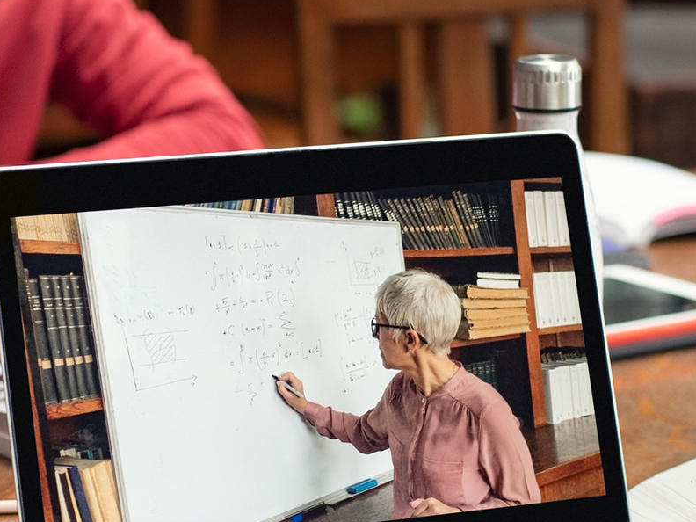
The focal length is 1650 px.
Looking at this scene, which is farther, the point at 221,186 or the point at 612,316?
the point at 612,316

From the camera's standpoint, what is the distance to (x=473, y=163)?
97cm

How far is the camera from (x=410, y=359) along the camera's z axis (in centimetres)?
91

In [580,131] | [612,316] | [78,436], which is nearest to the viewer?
[78,436]

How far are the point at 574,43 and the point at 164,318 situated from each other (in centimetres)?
206

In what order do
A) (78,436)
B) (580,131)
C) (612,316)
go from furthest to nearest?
(580,131) > (612,316) > (78,436)

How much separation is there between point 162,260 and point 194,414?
89 millimetres

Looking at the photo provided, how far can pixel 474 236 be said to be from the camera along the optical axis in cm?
95

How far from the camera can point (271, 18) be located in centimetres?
375

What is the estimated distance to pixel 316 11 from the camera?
6.24ft

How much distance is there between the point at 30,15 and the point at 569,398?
1.16 meters

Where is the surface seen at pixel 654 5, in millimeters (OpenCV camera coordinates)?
(738, -615, 3999)

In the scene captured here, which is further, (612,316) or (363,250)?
(612,316)

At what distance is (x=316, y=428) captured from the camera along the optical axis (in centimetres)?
90

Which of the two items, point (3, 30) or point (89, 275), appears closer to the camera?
point (89, 275)

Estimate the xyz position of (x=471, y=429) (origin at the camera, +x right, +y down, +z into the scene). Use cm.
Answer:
(7, 9, 91)

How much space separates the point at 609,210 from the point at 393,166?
653 mm

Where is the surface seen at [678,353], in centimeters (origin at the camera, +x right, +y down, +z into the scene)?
(26, 7, 133)

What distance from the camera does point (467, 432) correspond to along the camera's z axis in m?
0.91

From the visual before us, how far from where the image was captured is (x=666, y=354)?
132 cm

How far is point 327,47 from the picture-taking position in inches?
75.0

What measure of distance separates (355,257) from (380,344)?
0.05 metres

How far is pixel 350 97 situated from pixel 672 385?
308cm
